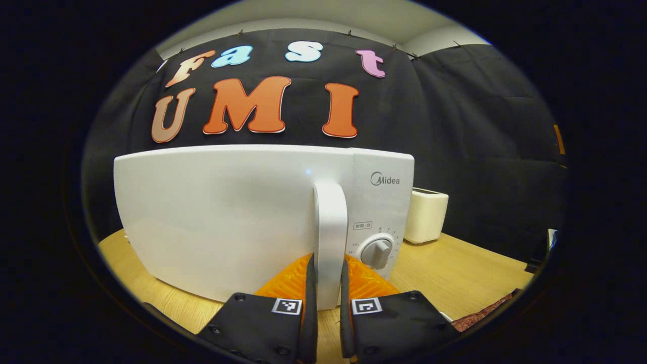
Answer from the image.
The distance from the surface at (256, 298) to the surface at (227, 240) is 8.5 cm.
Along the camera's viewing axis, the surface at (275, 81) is 57.3 cm out.
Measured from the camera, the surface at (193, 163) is 11.3 cm away.
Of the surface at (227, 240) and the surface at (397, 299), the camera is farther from the surface at (227, 240).
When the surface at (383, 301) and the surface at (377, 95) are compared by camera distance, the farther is the surface at (377, 95).
